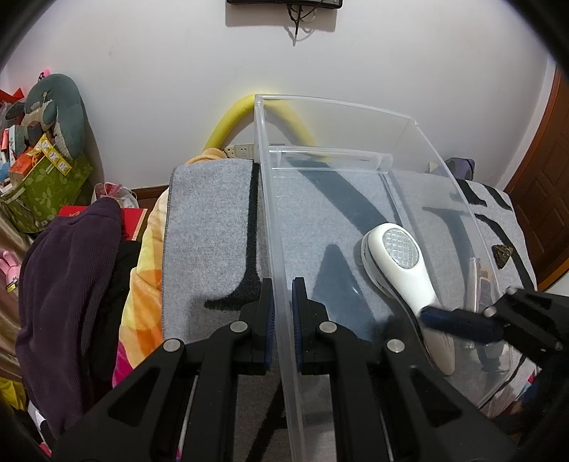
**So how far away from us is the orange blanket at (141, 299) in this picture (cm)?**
~22.6 centimeters

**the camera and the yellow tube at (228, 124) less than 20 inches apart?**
no

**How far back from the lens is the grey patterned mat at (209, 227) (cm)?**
~17.3 centimeters

